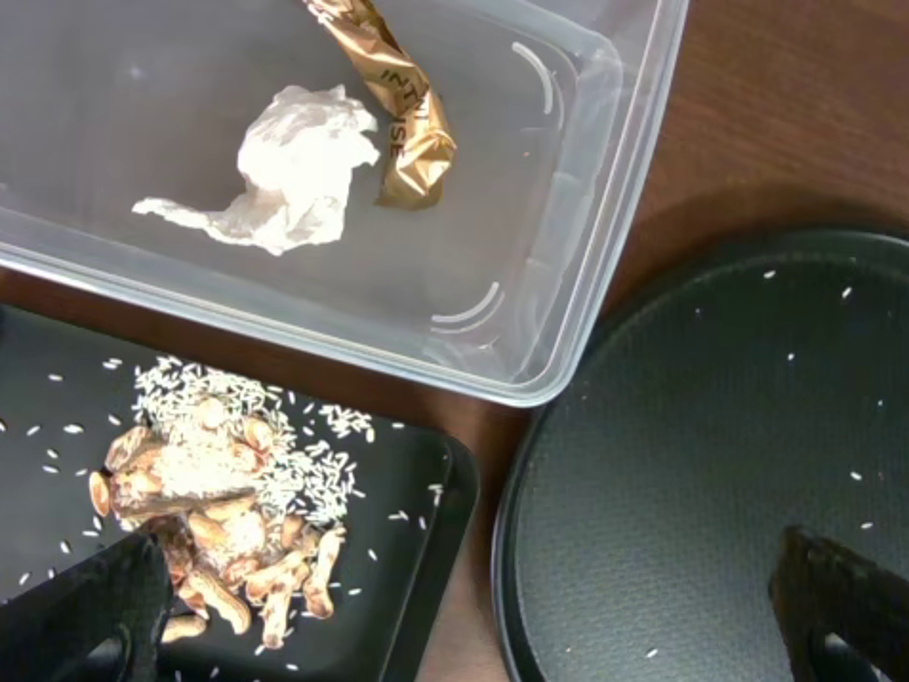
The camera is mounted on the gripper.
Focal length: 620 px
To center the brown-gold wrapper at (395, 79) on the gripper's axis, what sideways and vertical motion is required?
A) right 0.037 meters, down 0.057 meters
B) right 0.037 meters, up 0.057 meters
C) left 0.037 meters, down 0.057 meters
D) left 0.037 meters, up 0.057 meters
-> D
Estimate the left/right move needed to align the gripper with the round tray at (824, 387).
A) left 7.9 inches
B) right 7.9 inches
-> B
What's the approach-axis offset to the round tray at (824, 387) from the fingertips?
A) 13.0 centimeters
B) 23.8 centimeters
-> B
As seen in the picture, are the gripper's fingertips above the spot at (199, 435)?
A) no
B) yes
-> A
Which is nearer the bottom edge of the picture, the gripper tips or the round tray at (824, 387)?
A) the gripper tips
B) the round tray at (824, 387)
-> A
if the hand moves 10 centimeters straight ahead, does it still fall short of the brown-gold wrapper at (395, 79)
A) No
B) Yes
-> B
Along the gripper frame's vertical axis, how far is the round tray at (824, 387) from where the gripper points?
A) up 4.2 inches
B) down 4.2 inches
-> B
